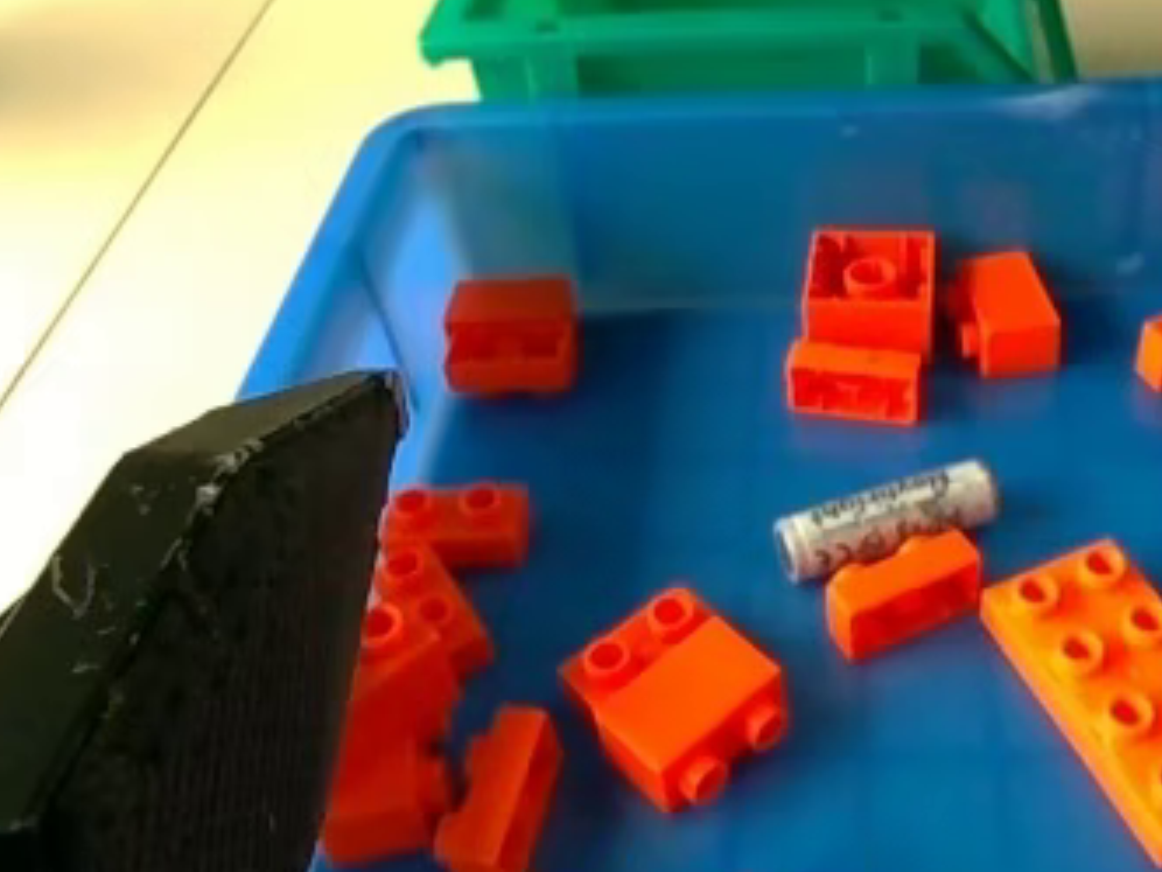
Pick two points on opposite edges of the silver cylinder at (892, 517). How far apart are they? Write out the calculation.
Physical span: about 4.6 cm
Endpoints: (783, 553), (996, 483)
Span in the image = sqrt((996 - 783)^2 + (553 - 483)^2) = 224 px
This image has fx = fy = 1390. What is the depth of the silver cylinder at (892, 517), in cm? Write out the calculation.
Depth = focal length * physical span / span in the image = 1390 * 4.6 / 224 = 28.5 cm
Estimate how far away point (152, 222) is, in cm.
42.7
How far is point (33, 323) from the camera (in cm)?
38.7
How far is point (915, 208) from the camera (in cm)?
34.3
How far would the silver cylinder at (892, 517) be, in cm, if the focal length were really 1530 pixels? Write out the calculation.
Depth = focal length * physical span / span in the image = 1530 * 4.6 / 224 = 31.4 cm
